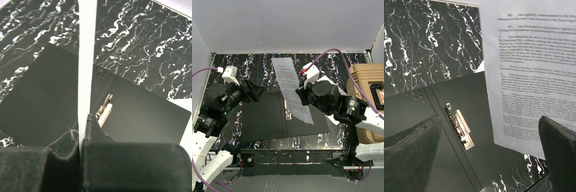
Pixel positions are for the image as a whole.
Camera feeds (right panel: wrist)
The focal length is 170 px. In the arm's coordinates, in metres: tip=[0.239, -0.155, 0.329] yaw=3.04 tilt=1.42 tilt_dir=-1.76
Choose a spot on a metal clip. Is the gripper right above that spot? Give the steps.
Metal clip: pixel (460, 130)
Where the gripper would land: (418, 164)
Offset right in the picture ~ 0.088 m
Offset up in the picture ~ 0.094 m
Picture right, in the arm's axes = (cos(yaw), sin(yaw)) = (cos(3.04), sin(3.04)) = (-0.995, 0.101)
Picture up, in the arm's axes = (-sin(yaw), cos(yaw)) = (-0.101, -0.995)
Move = offset right * picture right + offset up * picture up = 0.088 * (-0.995, 0.101) + 0.094 * (-0.101, -0.995) = (-0.097, -0.085) m
New position = tip + move = (0.239, -0.155) + (-0.097, -0.085) = (0.142, -0.240) m
Distance to move = sqrt((-0.097)**2 + (-0.085)**2) = 0.129 m
Lined up (within 0.02 m)? 0.129 >= 0.02, so no
